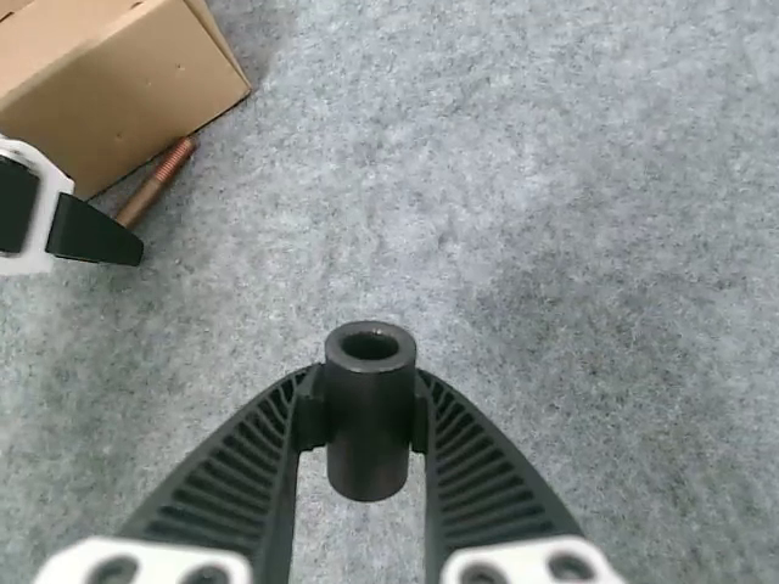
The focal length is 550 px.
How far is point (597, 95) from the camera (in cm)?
23.9
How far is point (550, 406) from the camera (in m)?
0.205
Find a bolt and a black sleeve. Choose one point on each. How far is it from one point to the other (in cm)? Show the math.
Bolt: at (156, 195), depth ≈ 28.2 cm
Black sleeve: at (369, 432), depth ≈ 11.7 cm
Difference in the image plane ≈ 14.3 cm
Depth difference = 28.2 - 11.7 = 16.5 cm
Straight-line distance = sqrt(difference in the image plane^2 + depth difference^2) = sqrt(14.3^2 + 16.5^2) = 21.8 cm
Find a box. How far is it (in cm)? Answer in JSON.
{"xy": [110, 84], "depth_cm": 24.5}
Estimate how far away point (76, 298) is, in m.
0.282
